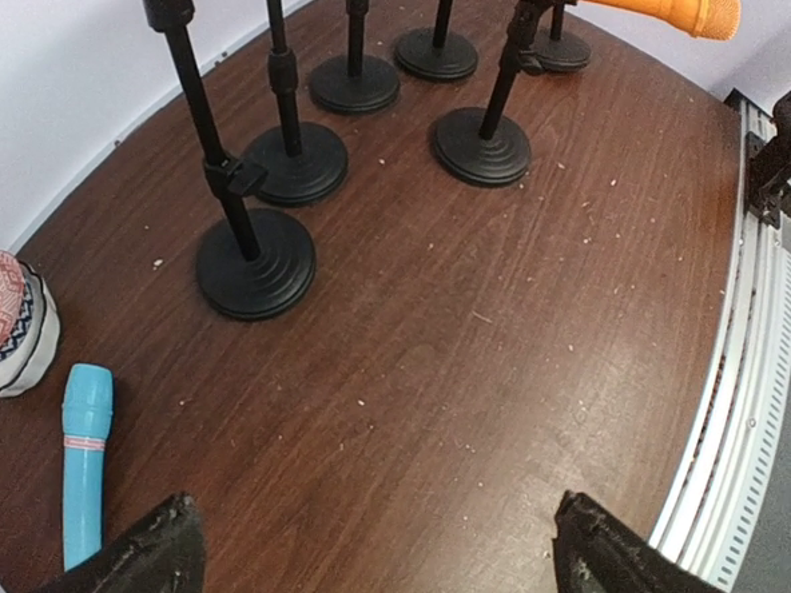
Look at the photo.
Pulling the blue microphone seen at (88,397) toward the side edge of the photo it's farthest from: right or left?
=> Right.
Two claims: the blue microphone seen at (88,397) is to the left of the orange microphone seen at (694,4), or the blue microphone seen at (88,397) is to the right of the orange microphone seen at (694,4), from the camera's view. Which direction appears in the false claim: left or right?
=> Right.
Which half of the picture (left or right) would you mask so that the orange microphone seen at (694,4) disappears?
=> Right.
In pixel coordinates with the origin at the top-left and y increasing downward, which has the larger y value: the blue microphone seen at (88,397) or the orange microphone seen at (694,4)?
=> The blue microphone.
